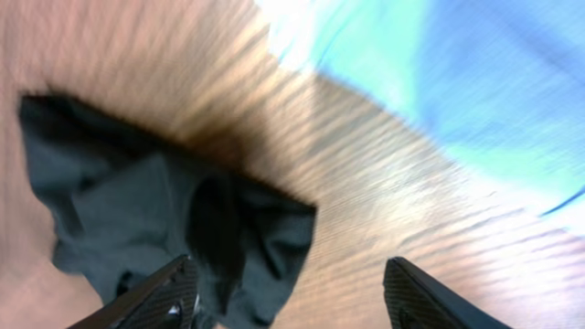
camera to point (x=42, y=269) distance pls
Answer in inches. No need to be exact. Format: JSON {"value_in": 18}
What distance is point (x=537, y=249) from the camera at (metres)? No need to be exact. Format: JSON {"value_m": 0.18}
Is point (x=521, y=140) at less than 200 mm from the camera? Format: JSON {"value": true}
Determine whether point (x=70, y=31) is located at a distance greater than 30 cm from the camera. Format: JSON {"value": false}
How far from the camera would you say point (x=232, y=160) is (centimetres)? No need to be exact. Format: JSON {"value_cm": 21}
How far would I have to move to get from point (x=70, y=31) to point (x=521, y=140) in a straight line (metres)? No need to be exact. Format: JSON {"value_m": 0.25}
